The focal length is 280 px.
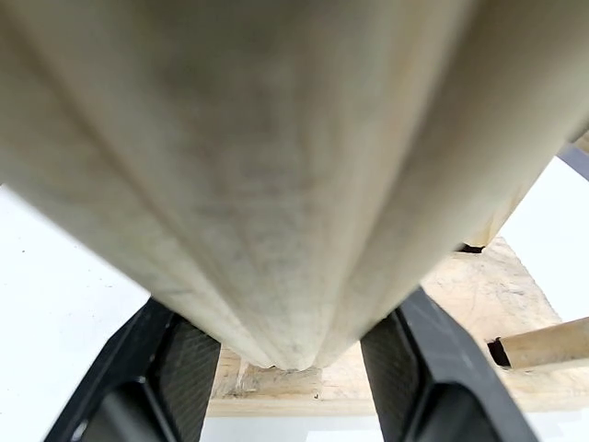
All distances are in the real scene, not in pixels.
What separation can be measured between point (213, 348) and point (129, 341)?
0.076 feet

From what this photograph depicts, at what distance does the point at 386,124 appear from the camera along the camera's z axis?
0.031 m

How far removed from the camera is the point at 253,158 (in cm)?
3.3

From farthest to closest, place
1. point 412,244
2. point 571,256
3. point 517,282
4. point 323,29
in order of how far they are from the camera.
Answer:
1. point 571,256
2. point 517,282
3. point 412,244
4. point 323,29

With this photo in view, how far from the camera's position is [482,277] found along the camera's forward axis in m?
0.184

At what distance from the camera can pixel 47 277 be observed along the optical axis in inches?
7.13

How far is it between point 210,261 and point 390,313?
0.042m

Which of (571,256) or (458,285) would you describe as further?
(571,256)

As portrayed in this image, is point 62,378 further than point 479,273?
No

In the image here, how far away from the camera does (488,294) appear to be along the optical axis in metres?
0.174

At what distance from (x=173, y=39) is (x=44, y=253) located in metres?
0.234

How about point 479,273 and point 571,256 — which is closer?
point 479,273

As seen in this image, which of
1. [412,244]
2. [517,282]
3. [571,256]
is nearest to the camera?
[412,244]

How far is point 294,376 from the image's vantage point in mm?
121

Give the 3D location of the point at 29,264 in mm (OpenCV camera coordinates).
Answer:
(-175, 18, 186)

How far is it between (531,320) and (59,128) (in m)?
0.224

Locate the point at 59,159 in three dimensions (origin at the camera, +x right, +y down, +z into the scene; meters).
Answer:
(-0.028, -0.009, 0.034)

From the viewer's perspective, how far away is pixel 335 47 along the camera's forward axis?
2.5cm

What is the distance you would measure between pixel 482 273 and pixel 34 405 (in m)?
0.262

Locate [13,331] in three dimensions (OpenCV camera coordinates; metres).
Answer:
(-0.157, 0.052, 0.155)

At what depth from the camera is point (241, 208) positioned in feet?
0.125

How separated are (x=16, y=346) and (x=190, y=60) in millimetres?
201

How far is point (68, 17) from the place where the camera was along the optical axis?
0.025 metres
